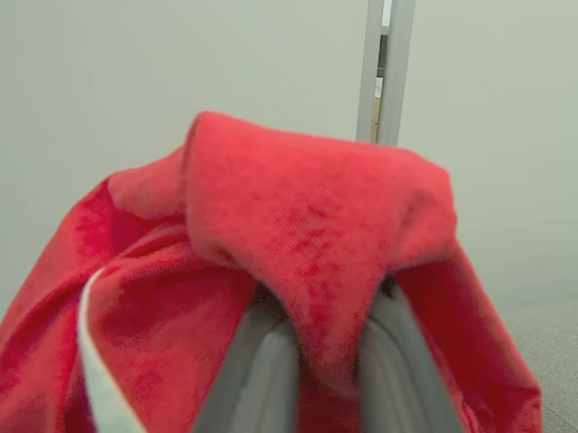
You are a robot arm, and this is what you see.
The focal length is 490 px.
What's the camera depth reading for the spot at column 166, row 76? Round it. Say it as you would aloud. -> twenty-seven inches
What is the true 3D distance from the spot at column 193, row 49 to the spot at column 263, row 94? Round it. Say it as you would aloud. -> five inches
Which has the lower depth value, the spot at column 263, row 94 or the spot at column 499, row 130? -> the spot at column 263, row 94
